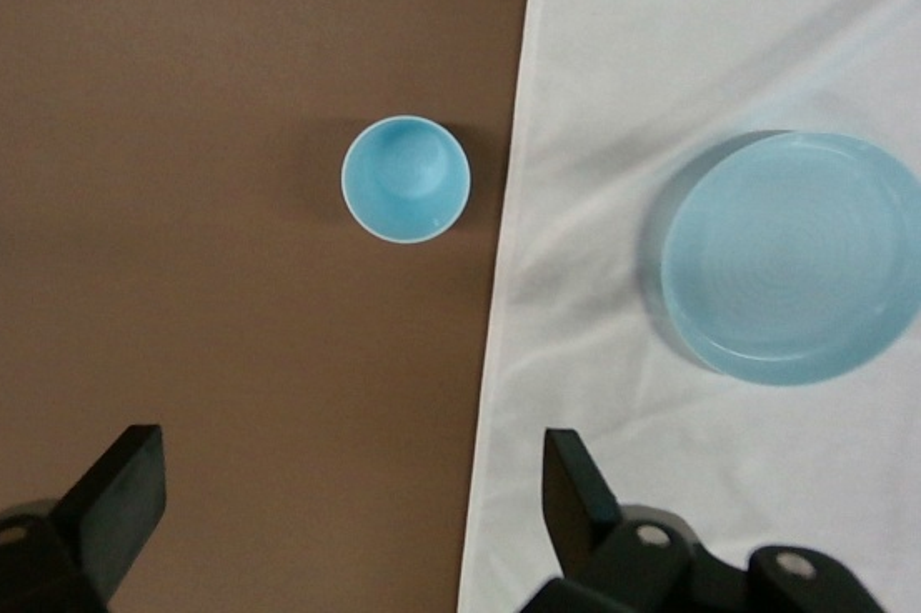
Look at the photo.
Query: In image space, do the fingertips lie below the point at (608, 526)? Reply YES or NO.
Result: NO.
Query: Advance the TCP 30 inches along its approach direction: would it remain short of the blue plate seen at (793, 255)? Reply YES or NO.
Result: NO.
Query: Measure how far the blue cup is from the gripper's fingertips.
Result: 12.0 inches.
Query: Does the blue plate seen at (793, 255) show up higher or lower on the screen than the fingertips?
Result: Higher.
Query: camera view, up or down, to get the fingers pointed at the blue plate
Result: Up.
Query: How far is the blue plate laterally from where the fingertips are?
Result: 11.7 inches to the right.
